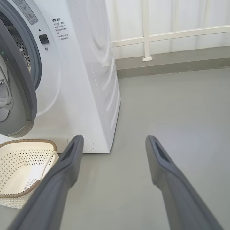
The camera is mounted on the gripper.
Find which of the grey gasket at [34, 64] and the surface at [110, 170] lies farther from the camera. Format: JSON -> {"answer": "surface at [110, 170]"}
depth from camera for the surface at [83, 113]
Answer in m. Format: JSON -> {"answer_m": 0.512}
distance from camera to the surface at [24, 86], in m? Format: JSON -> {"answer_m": 0.331}
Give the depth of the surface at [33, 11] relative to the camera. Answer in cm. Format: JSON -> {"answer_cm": 36.0}
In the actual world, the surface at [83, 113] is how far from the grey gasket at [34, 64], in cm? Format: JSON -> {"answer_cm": 20.4}
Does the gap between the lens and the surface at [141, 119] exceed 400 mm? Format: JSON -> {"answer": true}
